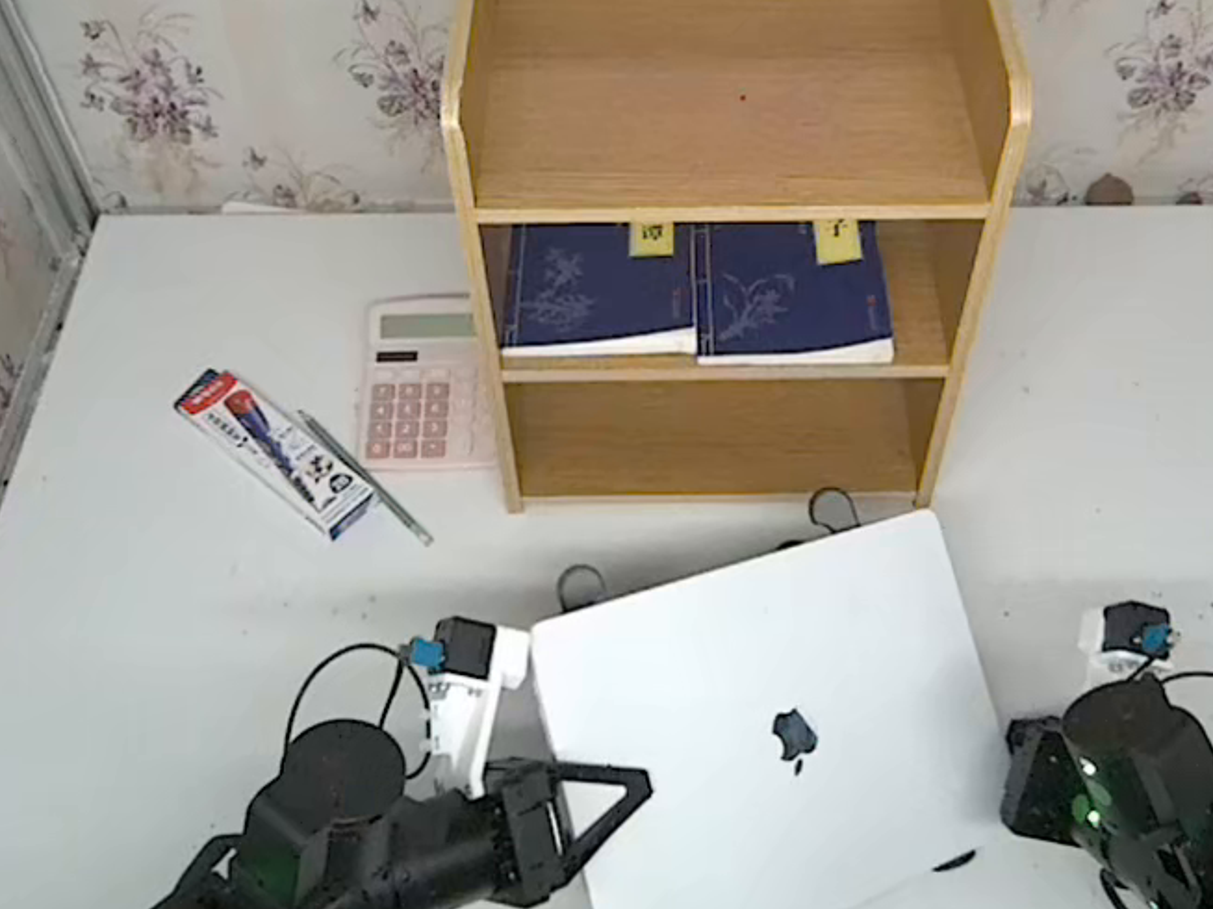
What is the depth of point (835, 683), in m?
0.854
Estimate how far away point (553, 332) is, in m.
0.908
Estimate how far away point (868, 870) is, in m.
0.832
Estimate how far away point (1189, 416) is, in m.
1.090
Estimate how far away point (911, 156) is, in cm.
82.0
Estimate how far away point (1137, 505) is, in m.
1.030
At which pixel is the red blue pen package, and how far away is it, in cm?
(303, 475), 103.0 cm
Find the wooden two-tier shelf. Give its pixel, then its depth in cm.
(733, 158), 80.2 cm
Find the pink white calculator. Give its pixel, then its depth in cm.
(423, 384), 108.1 cm
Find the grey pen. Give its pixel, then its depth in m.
(312, 425), 1.075 m
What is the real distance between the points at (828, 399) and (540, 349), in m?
0.271
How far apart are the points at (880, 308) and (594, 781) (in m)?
0.358
